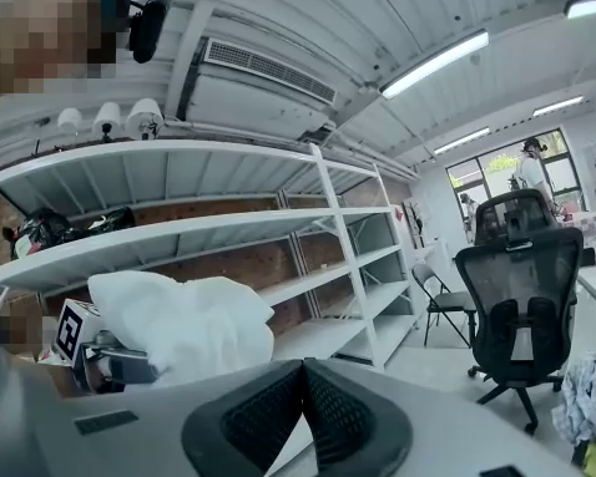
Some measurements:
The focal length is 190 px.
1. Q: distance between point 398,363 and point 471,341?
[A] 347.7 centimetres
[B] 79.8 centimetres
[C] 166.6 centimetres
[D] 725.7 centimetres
[B] 79.8 centimetres
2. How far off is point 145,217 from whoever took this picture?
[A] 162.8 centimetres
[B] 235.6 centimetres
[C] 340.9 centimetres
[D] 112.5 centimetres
[D] 112.5 centimetres
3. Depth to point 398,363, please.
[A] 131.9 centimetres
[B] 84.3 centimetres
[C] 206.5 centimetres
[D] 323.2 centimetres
[A] 131.9 centimetres
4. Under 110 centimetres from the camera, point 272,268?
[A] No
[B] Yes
[A] No
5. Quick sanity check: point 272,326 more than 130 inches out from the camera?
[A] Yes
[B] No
[B] No
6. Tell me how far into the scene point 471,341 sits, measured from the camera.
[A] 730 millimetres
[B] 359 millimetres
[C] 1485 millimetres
[A] 730 millimetres
